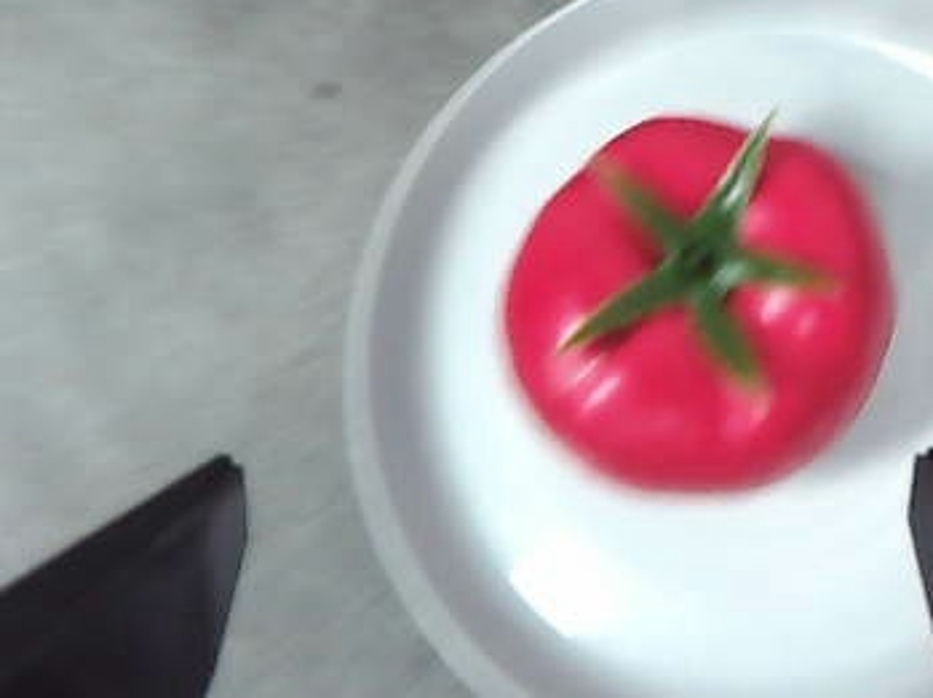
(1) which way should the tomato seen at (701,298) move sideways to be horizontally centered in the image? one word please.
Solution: Left.
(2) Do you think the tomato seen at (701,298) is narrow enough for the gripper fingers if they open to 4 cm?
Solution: No.
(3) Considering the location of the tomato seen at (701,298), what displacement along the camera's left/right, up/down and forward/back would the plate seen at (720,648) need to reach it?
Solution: 0.7 cm to the left, 8.0 cm up and 3.4 cm back.
